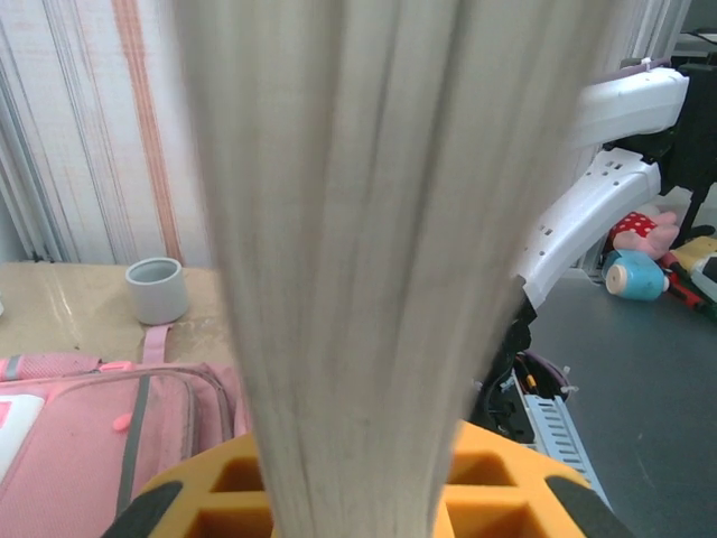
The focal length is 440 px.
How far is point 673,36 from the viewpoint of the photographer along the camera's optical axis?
2.176 ft

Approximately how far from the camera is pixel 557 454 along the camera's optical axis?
451 millimetres

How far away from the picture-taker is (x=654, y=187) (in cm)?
46.1

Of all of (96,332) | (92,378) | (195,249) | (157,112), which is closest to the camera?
(92,378)

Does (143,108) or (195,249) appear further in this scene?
(195,249)

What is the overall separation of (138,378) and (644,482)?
1.679 feet

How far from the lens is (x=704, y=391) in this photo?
536mm

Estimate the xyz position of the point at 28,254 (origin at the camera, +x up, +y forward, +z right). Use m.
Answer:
(0.022, 0.828, -0.624)

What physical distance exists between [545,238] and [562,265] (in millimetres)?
34

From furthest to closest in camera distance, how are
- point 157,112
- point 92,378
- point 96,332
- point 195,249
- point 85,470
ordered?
1. point 195,249
2. point 157,112
3. point 96,332
4. point 92,378
5. point 85,470

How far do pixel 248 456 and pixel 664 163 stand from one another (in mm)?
524

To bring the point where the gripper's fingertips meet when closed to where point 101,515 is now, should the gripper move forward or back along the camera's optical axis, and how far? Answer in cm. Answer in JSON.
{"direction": "forward", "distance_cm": 22.0}

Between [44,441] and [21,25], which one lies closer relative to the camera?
[44,441]

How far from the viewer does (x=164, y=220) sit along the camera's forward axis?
0.80 m

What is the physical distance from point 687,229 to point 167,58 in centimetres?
92.3

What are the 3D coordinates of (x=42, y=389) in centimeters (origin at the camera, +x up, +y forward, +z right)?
(-12.5, 43.8, -31.6)

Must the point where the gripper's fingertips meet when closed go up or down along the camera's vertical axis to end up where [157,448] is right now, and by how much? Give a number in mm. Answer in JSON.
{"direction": "down", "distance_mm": 121}

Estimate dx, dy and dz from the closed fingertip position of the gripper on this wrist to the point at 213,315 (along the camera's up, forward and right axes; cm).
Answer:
(-3.9, 55.7, -21.0)

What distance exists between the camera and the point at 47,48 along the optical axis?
66.7 cm

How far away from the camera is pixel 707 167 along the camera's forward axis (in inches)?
17.70

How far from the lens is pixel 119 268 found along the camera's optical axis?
0.76 metres

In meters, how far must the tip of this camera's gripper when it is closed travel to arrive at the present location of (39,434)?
0.41

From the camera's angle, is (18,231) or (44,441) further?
(18,231)

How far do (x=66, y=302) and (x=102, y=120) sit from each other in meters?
0.30

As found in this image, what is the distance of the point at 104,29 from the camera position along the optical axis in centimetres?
65.3

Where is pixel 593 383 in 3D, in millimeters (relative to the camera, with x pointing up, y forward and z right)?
(-147, 543, 300)

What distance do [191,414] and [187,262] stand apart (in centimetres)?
50.3
